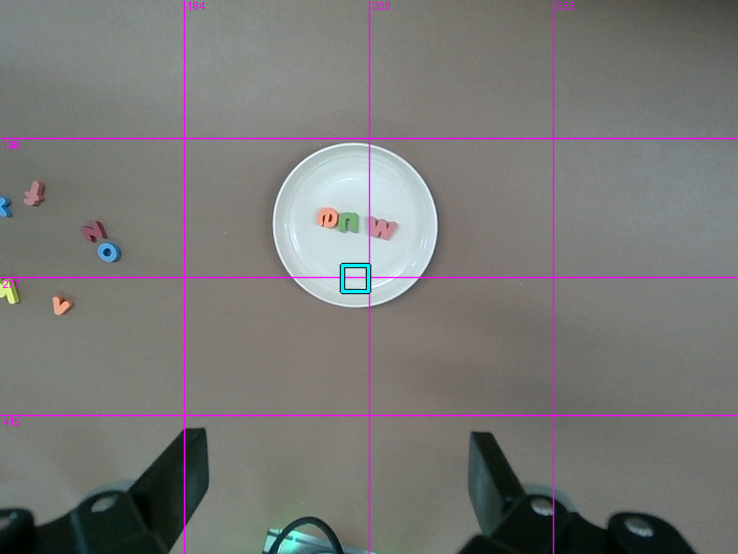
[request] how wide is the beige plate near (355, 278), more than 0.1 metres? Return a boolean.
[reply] true
